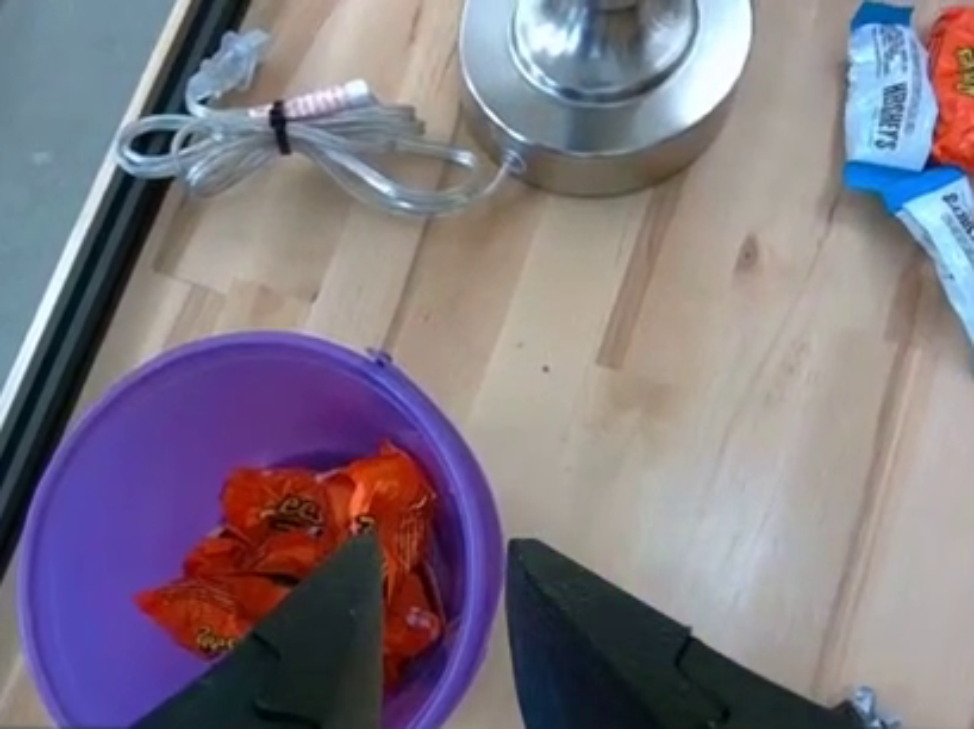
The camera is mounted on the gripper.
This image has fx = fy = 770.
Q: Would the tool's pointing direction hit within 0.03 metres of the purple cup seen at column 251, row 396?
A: no
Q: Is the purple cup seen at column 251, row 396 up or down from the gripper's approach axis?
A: down
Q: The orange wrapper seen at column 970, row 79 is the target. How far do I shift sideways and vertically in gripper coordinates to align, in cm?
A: 23.7 centimetres to the right; 8.7 centimetres up
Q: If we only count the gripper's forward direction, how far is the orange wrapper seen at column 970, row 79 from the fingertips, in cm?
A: 25.4 centimetres
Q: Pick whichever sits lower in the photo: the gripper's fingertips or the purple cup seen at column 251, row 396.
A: the gripper's fingertips
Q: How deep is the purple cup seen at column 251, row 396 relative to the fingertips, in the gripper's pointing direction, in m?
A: 0.172 metres
